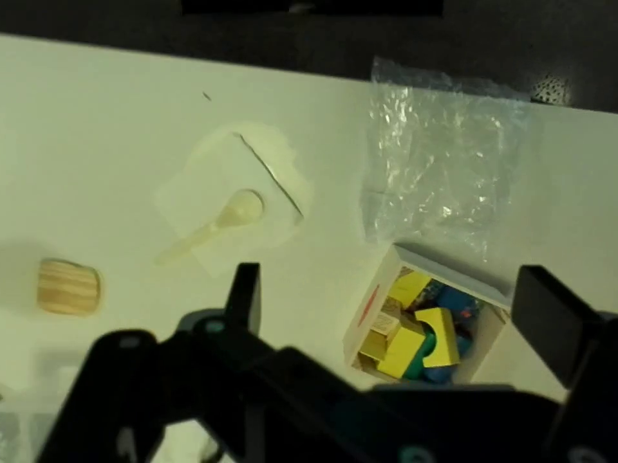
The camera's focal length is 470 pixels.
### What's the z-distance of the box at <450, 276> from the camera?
49.4 centimeters

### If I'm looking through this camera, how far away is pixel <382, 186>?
50.6 centimeters

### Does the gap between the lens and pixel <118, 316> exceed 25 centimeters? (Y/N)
Y

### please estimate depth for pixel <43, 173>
51.2 centimeters

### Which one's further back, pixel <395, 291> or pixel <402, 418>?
pixel <395, 291>

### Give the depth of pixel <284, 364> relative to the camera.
9.3 centimeters

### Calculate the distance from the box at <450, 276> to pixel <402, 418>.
43.7 centimeters

